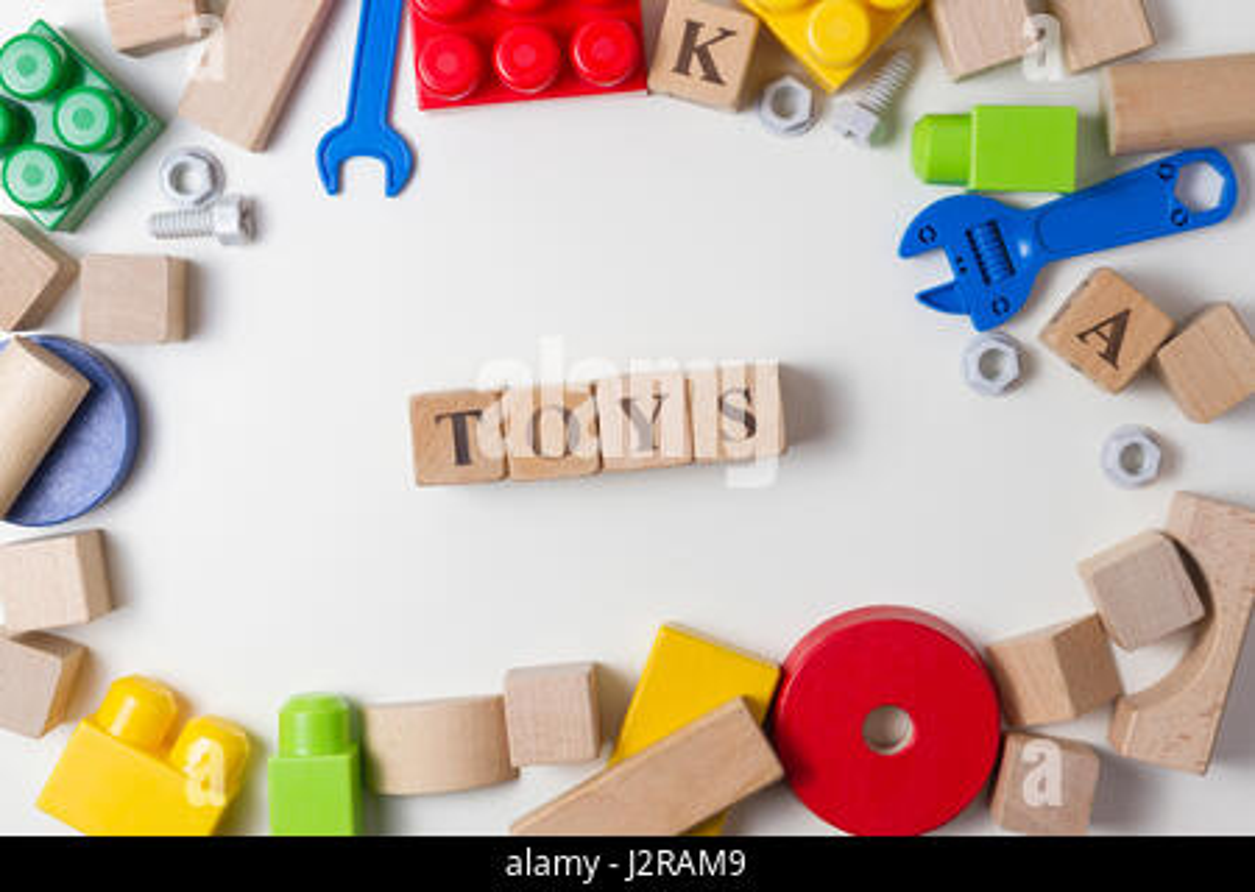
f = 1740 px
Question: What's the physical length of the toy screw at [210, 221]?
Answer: 3.7 cm

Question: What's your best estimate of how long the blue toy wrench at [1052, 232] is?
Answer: 12.1 cm

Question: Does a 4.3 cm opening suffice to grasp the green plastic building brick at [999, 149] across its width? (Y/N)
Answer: Y

